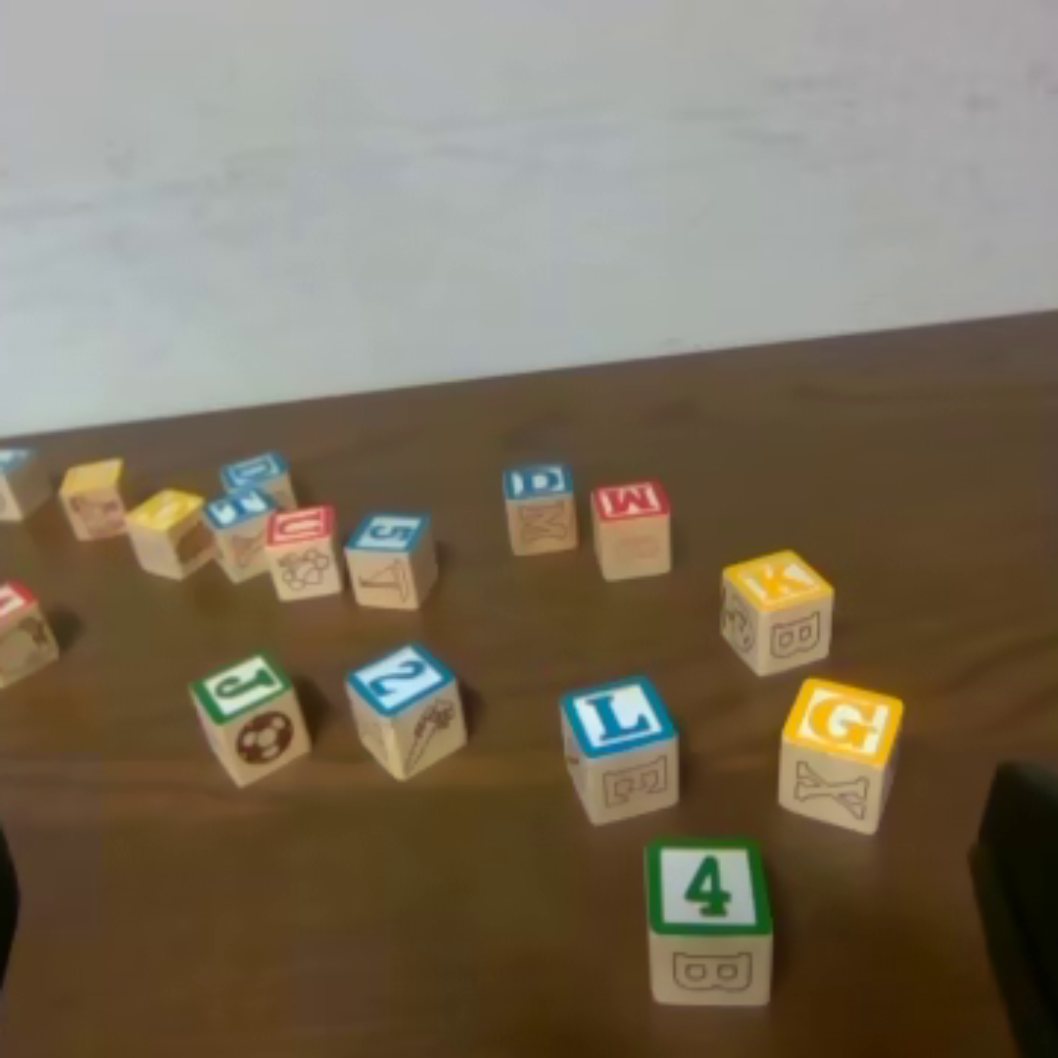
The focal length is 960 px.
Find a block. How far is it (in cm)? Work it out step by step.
Pixel: (841, 724)
Edges: (821, 819), (854, 688)
Size in the image = √((854 - 821)² + (819 - 688)²) = 135 px
Real size ≈ 4.1 cm
Distance from the camera = focal length × real size / size in the image = 960 × 4.1 / 135 = 29.2 cm
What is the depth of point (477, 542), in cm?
45.6
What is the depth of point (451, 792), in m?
0.33
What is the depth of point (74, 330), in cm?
61.0
